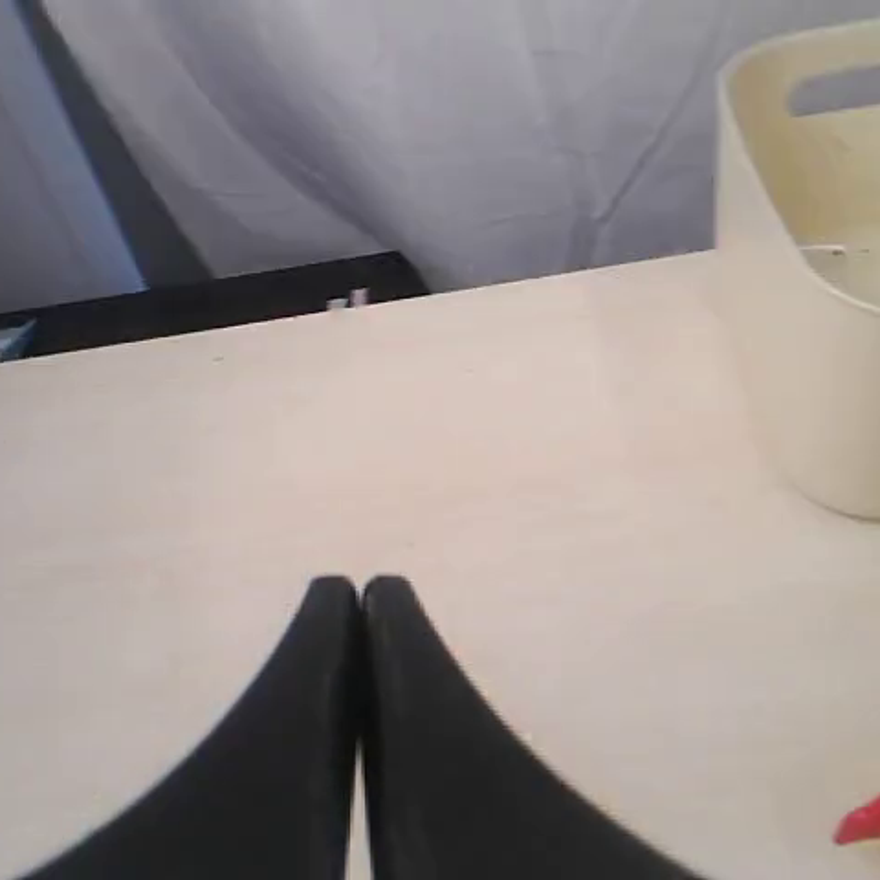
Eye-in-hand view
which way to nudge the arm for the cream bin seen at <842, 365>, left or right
right
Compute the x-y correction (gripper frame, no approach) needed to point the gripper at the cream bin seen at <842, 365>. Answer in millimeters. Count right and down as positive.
[202, 49]
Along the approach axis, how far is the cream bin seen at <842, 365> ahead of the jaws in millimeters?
260
